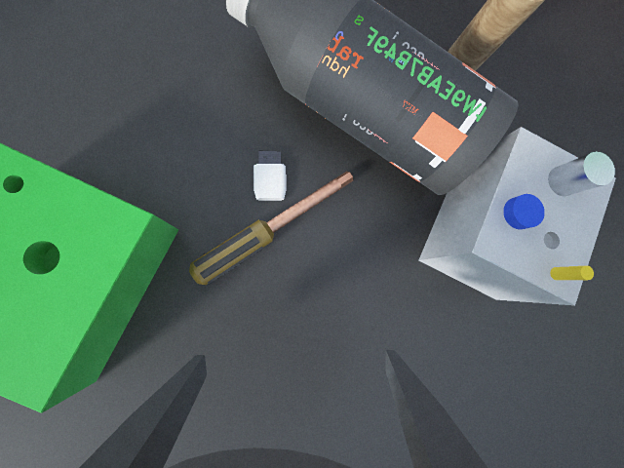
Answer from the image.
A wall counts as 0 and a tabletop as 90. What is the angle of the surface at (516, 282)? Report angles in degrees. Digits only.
0
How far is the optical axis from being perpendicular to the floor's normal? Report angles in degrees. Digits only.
79
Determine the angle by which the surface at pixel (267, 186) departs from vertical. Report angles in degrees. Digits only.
88
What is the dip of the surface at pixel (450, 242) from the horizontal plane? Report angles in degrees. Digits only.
90
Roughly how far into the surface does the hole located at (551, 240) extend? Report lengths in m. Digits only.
0.004
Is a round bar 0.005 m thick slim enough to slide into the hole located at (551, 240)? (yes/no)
Yes.
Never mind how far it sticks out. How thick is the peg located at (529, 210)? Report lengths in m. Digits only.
0.017
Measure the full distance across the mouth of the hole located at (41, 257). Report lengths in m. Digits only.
0.015
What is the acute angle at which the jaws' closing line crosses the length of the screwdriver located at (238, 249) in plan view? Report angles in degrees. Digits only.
33
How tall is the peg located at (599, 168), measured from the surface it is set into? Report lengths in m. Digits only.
0.021
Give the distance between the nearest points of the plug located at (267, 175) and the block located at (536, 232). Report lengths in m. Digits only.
0.098
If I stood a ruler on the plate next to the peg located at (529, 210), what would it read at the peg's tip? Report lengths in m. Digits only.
0.007
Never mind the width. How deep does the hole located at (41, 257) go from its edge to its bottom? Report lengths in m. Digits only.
0.015
